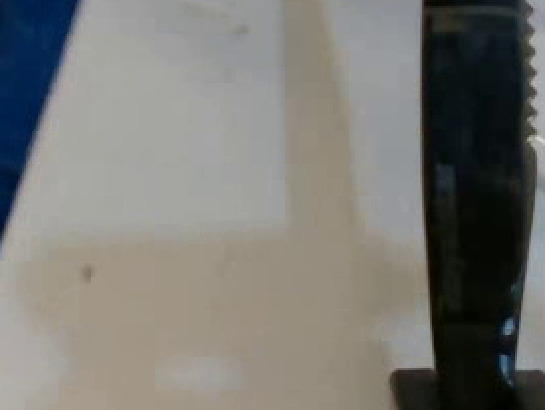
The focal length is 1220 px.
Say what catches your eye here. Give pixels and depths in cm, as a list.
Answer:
- knife (477, 106): 15.7 cm

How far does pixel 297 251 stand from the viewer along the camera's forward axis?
31.5 centimetres

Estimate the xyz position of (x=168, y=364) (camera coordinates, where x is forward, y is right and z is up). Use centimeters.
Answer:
(32.1, -2.7, -4.2)

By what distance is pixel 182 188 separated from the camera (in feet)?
1.05

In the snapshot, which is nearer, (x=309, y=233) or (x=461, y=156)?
(x=461, y=156)

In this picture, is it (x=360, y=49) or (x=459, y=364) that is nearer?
(x=459, y=364)

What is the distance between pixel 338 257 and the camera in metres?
0.31

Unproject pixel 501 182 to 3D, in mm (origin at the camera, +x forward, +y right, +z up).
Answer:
(160, 30, 3)

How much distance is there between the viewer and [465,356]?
0.556 feet

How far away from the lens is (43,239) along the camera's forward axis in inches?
12.84

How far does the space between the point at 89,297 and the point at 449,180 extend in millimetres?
181

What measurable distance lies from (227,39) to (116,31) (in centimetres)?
3.0

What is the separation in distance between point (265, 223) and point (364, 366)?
0.04 m

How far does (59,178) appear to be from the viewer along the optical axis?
325 millimetres

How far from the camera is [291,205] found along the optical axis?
315 mm

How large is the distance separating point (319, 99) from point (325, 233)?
0.113 feet

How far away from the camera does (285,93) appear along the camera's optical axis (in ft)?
1.03
